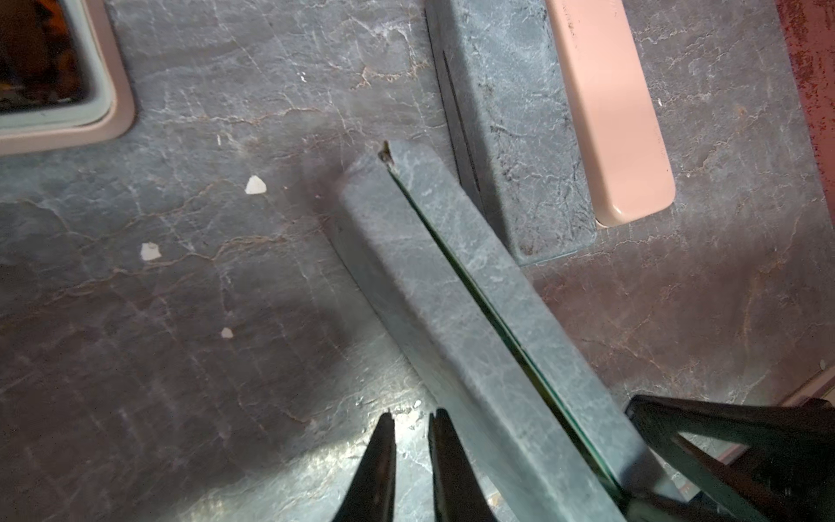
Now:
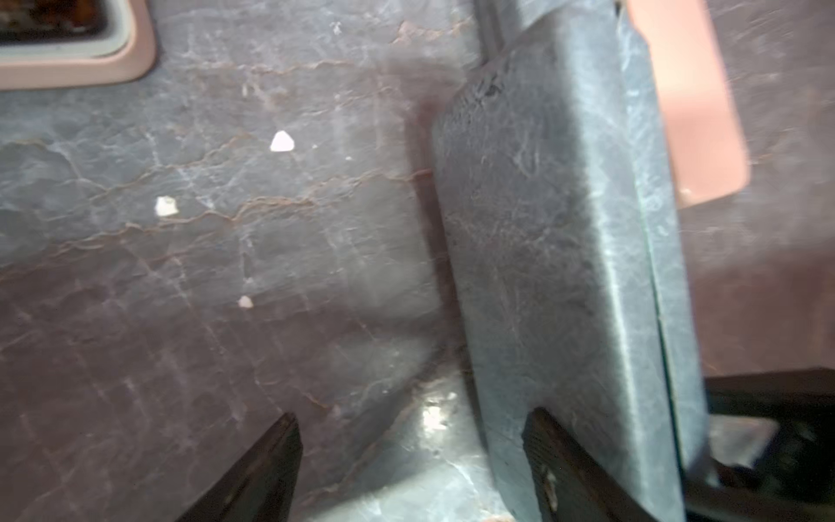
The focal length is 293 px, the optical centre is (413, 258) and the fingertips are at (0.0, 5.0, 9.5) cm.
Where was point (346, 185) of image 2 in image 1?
[316, 221]
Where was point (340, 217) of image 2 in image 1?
[311, 250]
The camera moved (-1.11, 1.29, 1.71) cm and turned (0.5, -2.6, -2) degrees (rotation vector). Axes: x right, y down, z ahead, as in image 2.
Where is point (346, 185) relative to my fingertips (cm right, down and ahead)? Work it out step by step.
Match in image 1: (316, 221)
Lens distortion: small
With the camera's turn undone = (316, 221) rotated by (-0.5, 2.6, 2) degrees = (332, 221)
Disparity in y = 221 − 185 = 36 px
Pixels from centre = 221 − 258 = -37 px
Depth = (focal length × move down − pixels from centre × move ahead) / disparity = (293 × 1.29 − (-37) × 1.71) / 36 = (377.97 − (-63.27)) / 36 = 441.24 / 36 = 12.3 cm
Right of the camera = (x − centre x) × depth / focal length = (346 − 413) × 12.3 / 293 = -2.8 cm
Down from the camera = (y − centre y) × depth / focal length = (185 − 258) × 12.3 / 293 = -3.1 cm
From the fingertips = (right, down, depth) − fingertips = (-2.8, -3.1, 12.3) − (0.0, 5.0, 9.5) = (-2.8, -8.1, 2.8) cm
Between the fingers? no
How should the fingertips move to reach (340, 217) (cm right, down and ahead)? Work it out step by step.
Match in image 1: (311, 250)
Lens distortion: small
With the camera's turn undone = (311, 250) rotated by (-0.5, 2.6, 2) degrees = (326, 249)
Disparity in y = 249 − 217 = 32 px
Pixels from centre = 249 − 258 = -9 px
Depth = (focal length × move down − pixels from centre × move ahead) / disparity = (293 × 1.29 − (-9) × 1.71) / 32 = (377.97 − (-15.39)) / 32 = 393.36 / 32 = 12.3 cm
Right of the camera = (x − centre x) × depth / focal length = (340 − 413) × 12.3 / 293 = -3.1 cm
Down from the camera = (y − centre y) × depth / focal length = (217 − 258) × 12.3 / 293 = -1.7 cm
From the fingertips = (right, down, depth) − fingertips = (-3.1, -1.7, 12.3) − (0.0, 5.0, 9.5) = (-3.1, -6.7, 2.8) cm
Between the fingers? no
